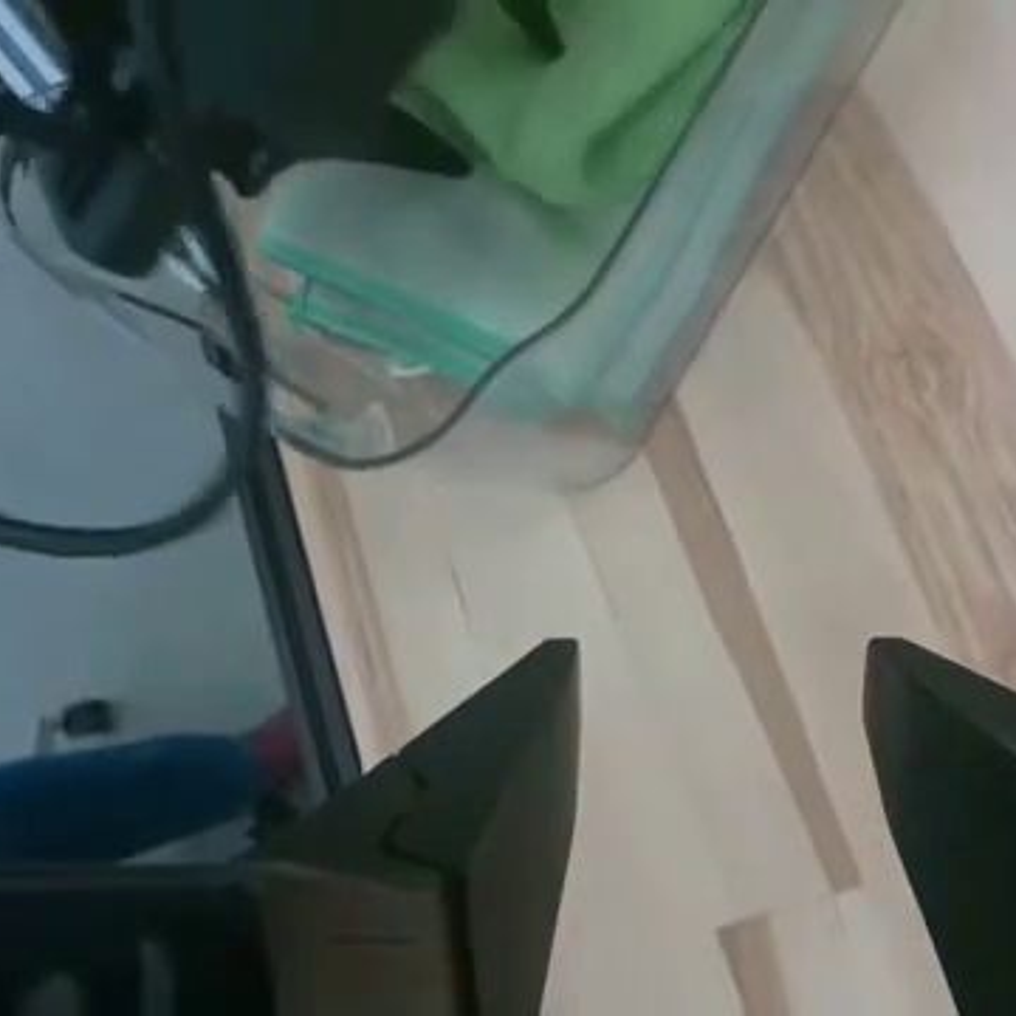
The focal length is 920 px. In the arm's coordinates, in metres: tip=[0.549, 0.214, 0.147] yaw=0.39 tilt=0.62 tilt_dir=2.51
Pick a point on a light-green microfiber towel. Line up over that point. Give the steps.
Light-green microfiber towel: at (571, 117)
Where the gripper would land: (865, 663)
Offset right in the image: about -0.070 m
Offset up in the image: about 0.151 m
Image right, in the arm's axes = (cos(yaw), sin(yaw)) = (cos(0.39), sin(0.39)) = (0.925, 0.380)
Image up, in the arm's axes = (-sin(yaw), cos(yaw)) = (-0.380, 0.925)
Move = offset right * image right + offset up * image up = -0.070 * (0.925, 0.380) + 0.151 * (-0.380, 0.925) = (-0.122, 0.113) m
New position = tip + move = (0.549, 0.214) + (-0.122, 0.113) = (0.427, 0.327) m
Distance to move = sqrt((-0.122)^2 + 0.113^2) = 0.166 m
Lined up before moving (within 0.02 m)? 0.166 >= 0.02, so no
